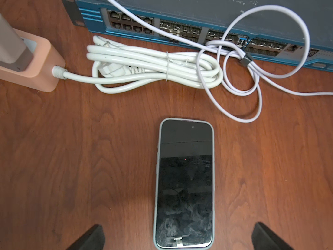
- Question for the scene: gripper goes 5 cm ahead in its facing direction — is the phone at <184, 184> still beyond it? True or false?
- True
